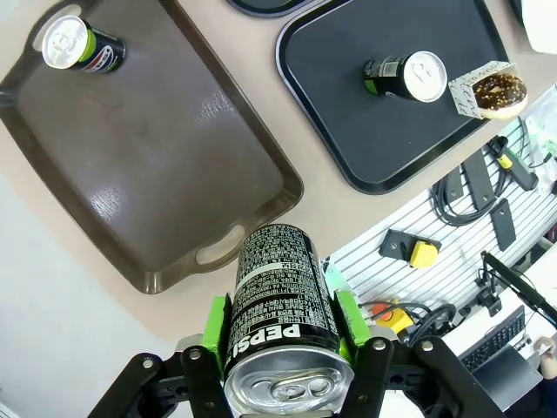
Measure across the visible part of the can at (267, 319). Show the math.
Actual size ≈ 4.0 cm
Edge pixels: (231, 319), (333, 319)
Size in the image = 333 − 231 = 102 px
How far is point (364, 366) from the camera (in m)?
0.092
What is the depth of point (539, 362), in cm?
94.2
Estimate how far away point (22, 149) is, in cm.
31.0
